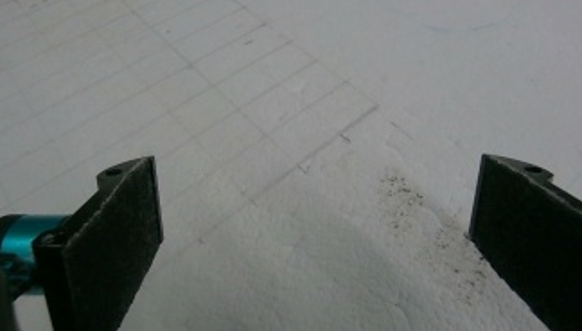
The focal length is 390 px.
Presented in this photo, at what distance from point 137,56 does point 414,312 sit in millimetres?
166

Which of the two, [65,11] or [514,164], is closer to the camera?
[514,164]

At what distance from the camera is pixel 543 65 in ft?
0.618

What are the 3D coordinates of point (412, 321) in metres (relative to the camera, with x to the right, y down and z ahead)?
(0.037, 0.048, 0.123)

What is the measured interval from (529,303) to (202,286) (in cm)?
9.1

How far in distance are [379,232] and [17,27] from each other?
0.707 feet

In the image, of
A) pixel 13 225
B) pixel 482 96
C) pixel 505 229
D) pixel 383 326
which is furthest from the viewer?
pixel 482 96

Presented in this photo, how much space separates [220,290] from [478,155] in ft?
0.369

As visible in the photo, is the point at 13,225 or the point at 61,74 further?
the point at 61,74

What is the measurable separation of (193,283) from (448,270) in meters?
0.085

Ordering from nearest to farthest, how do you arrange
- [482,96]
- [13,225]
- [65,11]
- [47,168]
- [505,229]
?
1. [13,225]
2. [505,229]
3. [47,168]
4. [482,96]
5. [65,11]

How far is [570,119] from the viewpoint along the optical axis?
0.557 feet

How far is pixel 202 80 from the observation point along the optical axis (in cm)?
18.2

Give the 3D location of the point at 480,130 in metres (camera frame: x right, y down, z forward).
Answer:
(0.079, -0.015, 0.166)

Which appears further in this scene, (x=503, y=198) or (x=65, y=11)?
(x=65, y=11)

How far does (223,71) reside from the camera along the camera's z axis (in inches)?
7.27

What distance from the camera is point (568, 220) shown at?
0.073 m

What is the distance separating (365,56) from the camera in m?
0.191

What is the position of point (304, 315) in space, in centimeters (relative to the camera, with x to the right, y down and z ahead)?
(0.4, 4.7, 12.3)

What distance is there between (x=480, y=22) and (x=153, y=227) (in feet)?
0.642

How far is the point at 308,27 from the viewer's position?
20.4 centimetres

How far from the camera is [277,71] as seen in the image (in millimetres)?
185

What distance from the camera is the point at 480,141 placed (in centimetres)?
16.3
